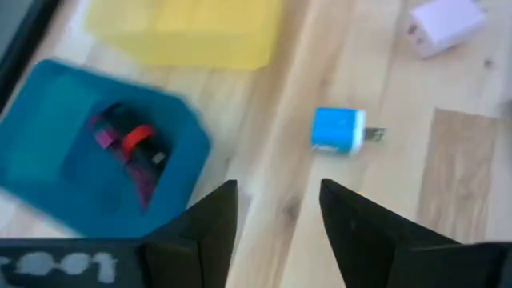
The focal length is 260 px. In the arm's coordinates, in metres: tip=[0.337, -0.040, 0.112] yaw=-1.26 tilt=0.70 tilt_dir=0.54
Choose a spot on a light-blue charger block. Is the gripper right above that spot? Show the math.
Light-blue charger block: at (338, 122)
Where the gripper would land: (296, 213)
Error right in the picture ≈ 0.038 m
Error up in the picture ≈ 0.066 m
Picture right, in the arm's axes = (cos(yaw), sin(yaw)) = (cos(-1.26), sin(-1.26)) = (0.306, -0.952)
Picture up, in the arm's axes = (-sin(yaw), cos(yaw)) = (0.952, 0.306)
Move = error right × picture right + error up × picture up = 0.038 × (0.306, -0.952) + 0.066 × (0.952, 0.306) = (0.074, -0.016) m
Target = tip + move = (0.337, -0.040) + (0.074, -0.016) = (0.411, -0.056) m
Length of the move = √(0.074² + (-0.016)²) = 0.076 m
Lined up (within 0.02 m)? 0.076 ≥ 0.02, so no
